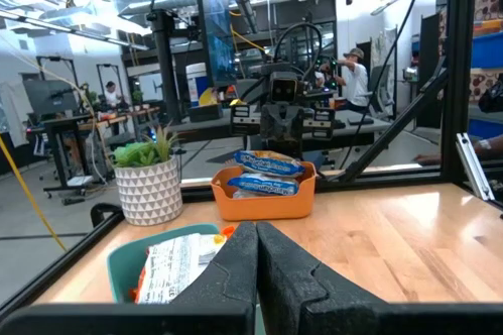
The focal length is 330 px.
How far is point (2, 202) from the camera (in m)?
4.650
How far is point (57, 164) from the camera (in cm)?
440.9
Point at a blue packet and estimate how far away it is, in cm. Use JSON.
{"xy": [257, 183], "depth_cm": 62.5}
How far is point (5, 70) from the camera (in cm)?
556.9
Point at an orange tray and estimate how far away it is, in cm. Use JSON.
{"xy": [279, 207], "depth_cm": 62.5}
